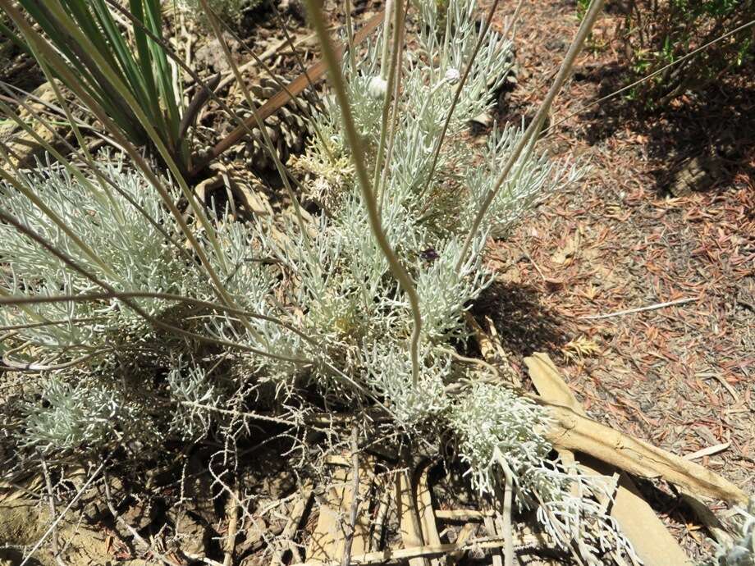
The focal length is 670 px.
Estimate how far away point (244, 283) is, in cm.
54.0
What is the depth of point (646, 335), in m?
0.655
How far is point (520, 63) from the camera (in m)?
0.842
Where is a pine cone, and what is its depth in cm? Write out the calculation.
Position in the image: (277, 126)
Edge pixels: (253, 169), (308, 89)
Span in pixels = sqrt((308 - 253)^2 + (169 - 89)^2) = 97 px
Real span: about 10.6 cm
Distance = focal length * real span / span in pixels = 670 * 10.6 / 97 = 73.2 cm
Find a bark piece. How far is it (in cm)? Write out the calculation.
Position in the image: (626, 491)
Edge pixels: (533, 355), (669, 563)
Span in pixels = sqrt((669 - 533)^2 + (563 - 355)^2) = 249 px
Real span: about 19.7 cm
Distance = focal length * real span / span in pixels = 670 * 19.7 / 249 = 53.0 cm
